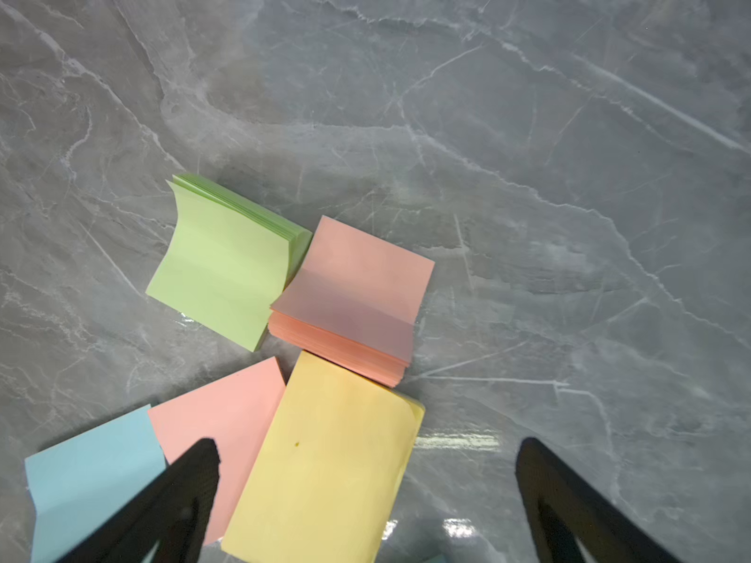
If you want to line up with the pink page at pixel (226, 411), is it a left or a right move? Left.
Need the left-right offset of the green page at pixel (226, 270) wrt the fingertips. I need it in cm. Left 8.9cm.
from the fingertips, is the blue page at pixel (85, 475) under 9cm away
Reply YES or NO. NO.
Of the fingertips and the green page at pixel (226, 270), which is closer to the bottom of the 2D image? The fingertips.
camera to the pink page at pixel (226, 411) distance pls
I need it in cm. Around 18.4cm.
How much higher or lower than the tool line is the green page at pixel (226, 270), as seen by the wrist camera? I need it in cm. Up 0.3cm.
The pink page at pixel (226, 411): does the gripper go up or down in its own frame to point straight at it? Down.
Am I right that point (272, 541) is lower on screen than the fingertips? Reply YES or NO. YES.
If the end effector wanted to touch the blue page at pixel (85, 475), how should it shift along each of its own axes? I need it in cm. Left 16.5cm / down 9.1cm / forward 5.1cm.
